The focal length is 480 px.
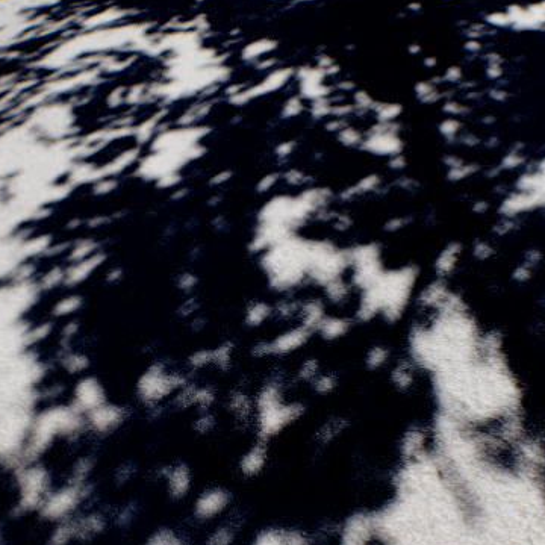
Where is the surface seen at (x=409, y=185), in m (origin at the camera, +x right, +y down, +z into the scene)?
(1.16, -0.72, 4.56)

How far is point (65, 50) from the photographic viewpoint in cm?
640

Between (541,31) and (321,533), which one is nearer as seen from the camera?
(321,533)

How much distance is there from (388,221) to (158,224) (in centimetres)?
195

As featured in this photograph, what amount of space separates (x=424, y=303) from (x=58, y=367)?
8.88 feet

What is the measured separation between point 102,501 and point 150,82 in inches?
187

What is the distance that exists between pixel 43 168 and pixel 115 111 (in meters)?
1.11

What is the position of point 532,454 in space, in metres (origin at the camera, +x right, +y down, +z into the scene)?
(1.54, 1.11, 2.96)

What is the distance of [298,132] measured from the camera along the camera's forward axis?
5.12m

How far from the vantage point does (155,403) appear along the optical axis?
10.2 ft

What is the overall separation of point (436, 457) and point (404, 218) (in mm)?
2054

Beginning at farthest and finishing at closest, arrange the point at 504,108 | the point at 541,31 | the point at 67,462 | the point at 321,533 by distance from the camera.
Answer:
the point at 541,31 → the point at 504,108 → the point at 67,462 → the point at 321,533

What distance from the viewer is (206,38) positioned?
255 inches

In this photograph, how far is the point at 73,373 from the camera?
3.26 meters

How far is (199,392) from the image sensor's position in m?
3.18

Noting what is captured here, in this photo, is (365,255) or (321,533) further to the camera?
(365,255)

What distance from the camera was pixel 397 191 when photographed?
451cm

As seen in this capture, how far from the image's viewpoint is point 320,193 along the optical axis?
4.51m

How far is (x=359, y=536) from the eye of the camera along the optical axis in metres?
2.60

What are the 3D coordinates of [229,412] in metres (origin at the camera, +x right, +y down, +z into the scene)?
(-0.29, 0.93, 3.09)

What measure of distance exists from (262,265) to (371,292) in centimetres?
87

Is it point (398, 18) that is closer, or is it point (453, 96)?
point (453, 96)

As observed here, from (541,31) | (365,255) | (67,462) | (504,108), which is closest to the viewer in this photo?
(67,462)
